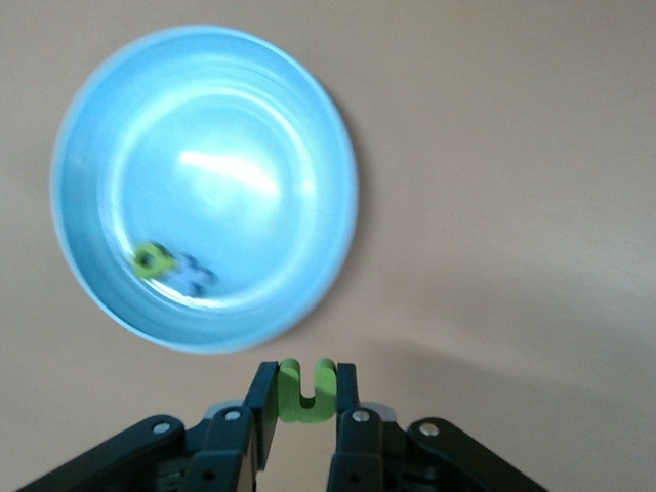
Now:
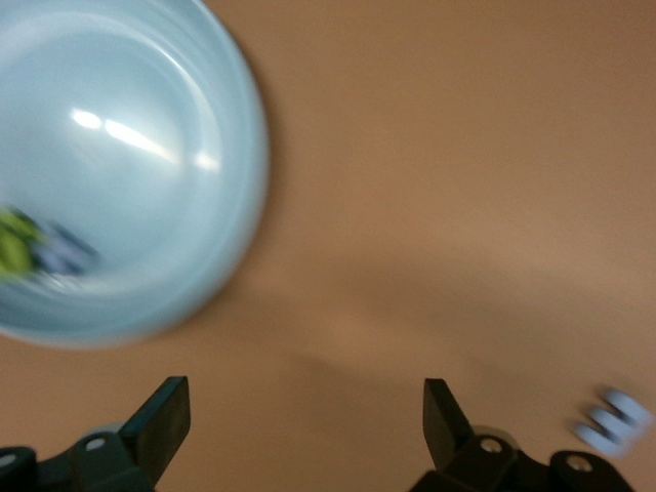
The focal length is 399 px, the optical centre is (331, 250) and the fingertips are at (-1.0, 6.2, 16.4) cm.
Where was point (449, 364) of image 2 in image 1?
[535, 373]
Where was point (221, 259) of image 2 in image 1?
[322, 283]
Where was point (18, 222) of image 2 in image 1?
[158, 251]
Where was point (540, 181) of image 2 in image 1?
[624, 205]
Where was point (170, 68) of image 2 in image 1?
[272, 119]
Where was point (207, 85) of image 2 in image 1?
[304, 131]
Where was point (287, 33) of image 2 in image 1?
[371, 80]
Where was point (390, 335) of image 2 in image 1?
[475, 345]
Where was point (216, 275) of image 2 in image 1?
[318, 297]
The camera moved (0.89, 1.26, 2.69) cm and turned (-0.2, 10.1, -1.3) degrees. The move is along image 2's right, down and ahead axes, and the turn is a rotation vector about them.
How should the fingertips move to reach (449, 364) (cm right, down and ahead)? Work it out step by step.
Match in image 1: (535, 373)
Lens distortion: small
Corrected for the turn = (535, 373) rotated by (0.2, -10.1, 1.3) degrees = (450, 367)
Disparity in y = 367 - 364 = 3 px, too small to triangulate
Estimated depth: about 23.5 cm
Right of the camera = (x - centre x) * depth / focal length = (449 - 331) * 23.5 / 399 = 6.9 cm
Down from the camera = (y - centre y) * depth / focal length = (364 - 250) * 23.5 / 399 = 6.7 cm
Offset = (right, down, depth) - fingertips = (6.9, 6.7, 23.5) - (-1.0, 6.2, 16.4) = (7.9, 0.5, 7.1) cm
Is that point where the fingertips would close? no
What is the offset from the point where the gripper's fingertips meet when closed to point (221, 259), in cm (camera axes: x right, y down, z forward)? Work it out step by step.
Match in image 1: (322, 283)
Lens distortion: small
Corrected for the turn = (322, 283) rotated by (0.2, -10.1, 1.3) degrees = (250, 281)
Disparity in x = 250 - 221 = 29 px
Pixels from centre = 250 - 331 = -81 px
Depth = (focal length * move right - pixels from centre * move ahead) / disparity = (399 * 0.89 - (-81) * 2.69) / 29 = (355.11 - (-217.89)) / 29 = 573 / 29 = 19.8 cm
Right of the camera = (x - centre x) * depth / focal length = (221 - 331) * 19.8 / 399 = -5.5 cm
Down from the camera = (y - centre y) * depth / focal length = (259 - 250) * 19.8 / 399 = 0.4 cm
Offset = (right, down, depth) - fingertips = (-5.5, 0.4, 19.8) - (-1.0, 6.2, 16.4) = (-4.5, -5.8, 3.4) cm
Is that point where the fingertips would close? no
